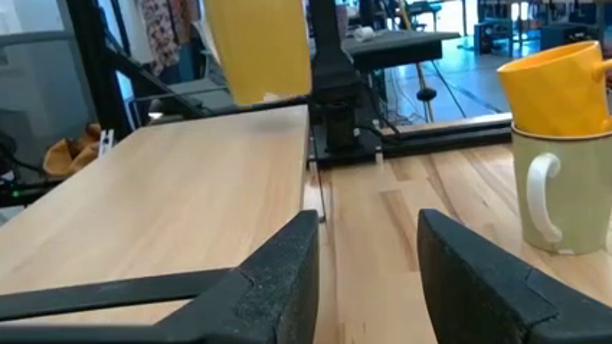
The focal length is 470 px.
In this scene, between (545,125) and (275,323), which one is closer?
(275,323)

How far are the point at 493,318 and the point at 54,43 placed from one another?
1785 millimetres

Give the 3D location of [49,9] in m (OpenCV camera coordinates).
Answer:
(-2.099, -1.338, 3.849)

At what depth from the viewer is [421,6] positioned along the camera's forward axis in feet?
15.552

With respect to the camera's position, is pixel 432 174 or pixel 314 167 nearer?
pixel 432 174

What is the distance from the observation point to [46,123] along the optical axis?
1496 mm

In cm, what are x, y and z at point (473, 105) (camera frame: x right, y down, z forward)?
(138.5, -54.8, 377.8)

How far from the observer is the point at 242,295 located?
0.067 meters

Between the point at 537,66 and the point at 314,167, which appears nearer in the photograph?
the point at 537,66

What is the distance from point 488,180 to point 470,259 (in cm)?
57.3

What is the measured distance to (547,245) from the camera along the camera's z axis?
0.435 m

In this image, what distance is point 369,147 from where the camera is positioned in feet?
2.495

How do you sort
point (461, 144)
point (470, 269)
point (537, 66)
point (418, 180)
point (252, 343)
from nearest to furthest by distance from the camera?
point (252, 343), point (470, 269), point (537, 66), point (418, 180), point (461, 144)

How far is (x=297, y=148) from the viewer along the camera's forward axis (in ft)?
1.108

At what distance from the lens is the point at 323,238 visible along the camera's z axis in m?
0.530

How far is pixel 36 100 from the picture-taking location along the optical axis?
58.10 inches

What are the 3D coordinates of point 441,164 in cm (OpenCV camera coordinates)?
(20.2, -1.1, 68.7)

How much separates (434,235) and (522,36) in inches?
217.33

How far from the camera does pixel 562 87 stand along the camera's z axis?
38.3cm

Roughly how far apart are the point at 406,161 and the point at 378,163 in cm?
4.5

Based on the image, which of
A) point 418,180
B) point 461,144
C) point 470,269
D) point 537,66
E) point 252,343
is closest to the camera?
point 252,343

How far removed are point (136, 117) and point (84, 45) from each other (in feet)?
0.439

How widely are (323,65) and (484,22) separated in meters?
4.863
